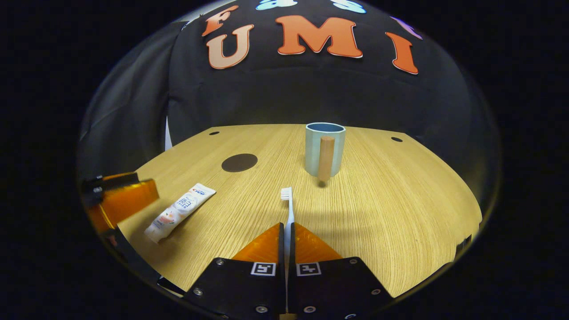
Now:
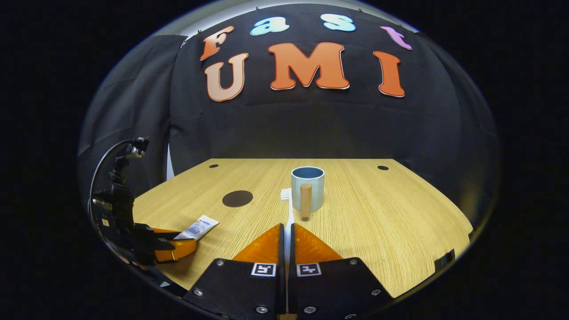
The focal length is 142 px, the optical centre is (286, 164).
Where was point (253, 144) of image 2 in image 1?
[257, 110]
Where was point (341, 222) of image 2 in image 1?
[364, 189]
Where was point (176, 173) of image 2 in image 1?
[174, 144]
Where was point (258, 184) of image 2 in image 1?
[263, 146]
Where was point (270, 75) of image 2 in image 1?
[277, 42]
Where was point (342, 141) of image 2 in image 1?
[355, 109]
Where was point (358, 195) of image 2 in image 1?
[378, 163]
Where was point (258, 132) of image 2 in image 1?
[263, 97]
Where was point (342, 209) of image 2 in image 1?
[363, 176]
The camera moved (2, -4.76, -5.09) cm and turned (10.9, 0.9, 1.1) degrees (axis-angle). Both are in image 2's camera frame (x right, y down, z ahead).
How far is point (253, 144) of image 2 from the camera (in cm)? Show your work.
Same point in image 1: (257, 110)
Lens distortion: too large to triangulate
Depth ≈ 71.0 cm
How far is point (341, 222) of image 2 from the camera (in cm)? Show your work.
Same point in image 1: (364, 189)
Lens distortion: too large to triangulate
Depth ≈ 25.5 cm
